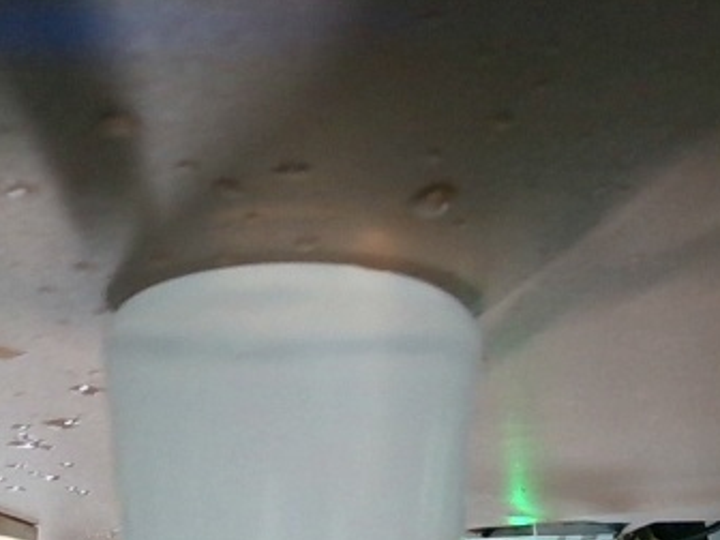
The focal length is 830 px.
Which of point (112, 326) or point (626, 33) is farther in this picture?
point (112, 326)

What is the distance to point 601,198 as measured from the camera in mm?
110

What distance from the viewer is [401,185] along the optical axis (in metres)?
0.10

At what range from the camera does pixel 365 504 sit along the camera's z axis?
0.13 m

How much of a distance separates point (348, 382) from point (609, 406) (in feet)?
0.52

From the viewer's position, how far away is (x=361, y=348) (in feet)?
0.44

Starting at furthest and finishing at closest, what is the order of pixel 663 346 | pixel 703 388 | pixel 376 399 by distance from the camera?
pixel 703 388 > pixel 663 346 > pixel 376 399

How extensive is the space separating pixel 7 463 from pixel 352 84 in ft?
1.05

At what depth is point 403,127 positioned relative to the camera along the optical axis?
0.09m

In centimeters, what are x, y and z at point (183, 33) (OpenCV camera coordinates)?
(-1.5, -2.1, 7.4)

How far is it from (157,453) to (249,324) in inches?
1.05

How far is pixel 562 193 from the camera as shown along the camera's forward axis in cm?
10.8

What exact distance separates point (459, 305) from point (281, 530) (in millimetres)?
51

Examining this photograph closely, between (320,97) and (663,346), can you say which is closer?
(320,97)

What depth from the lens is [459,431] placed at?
0.479ft

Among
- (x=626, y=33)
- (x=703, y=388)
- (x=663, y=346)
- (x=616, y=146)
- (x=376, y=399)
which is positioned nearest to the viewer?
(x=626, y=33)

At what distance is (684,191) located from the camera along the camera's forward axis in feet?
0.36

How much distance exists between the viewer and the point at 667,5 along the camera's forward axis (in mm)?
73

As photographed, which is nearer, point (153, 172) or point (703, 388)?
point (153, 172)

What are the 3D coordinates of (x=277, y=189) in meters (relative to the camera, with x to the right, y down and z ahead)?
(-0.010, -0.010, 0.104)

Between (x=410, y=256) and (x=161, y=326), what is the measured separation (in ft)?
0.14

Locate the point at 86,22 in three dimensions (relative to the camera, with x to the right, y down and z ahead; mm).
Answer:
(-23, -21, 72)

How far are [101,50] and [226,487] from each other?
0.08 metres
